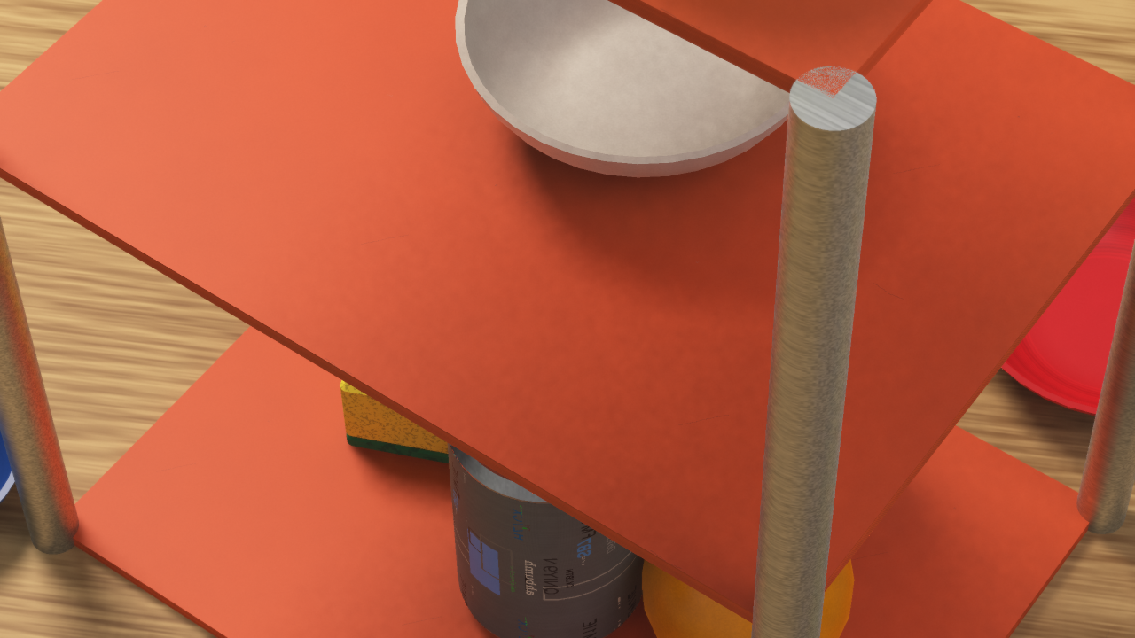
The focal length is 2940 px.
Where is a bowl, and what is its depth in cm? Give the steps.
Pixel: (611, 87)
Edge pixels: (456, 15), (733, 157)
Size in pixels = sqrt((733 - 456)**2 + (157 - 15)**2) = 311 px
True size ~ 10.7 cm
Distance from the camera = focal length * true size / size in pixels = 2940 * 10.7 / 311 = 101.2 cm
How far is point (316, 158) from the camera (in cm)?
98.0
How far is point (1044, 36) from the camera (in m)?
1.336
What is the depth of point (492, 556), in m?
1.089
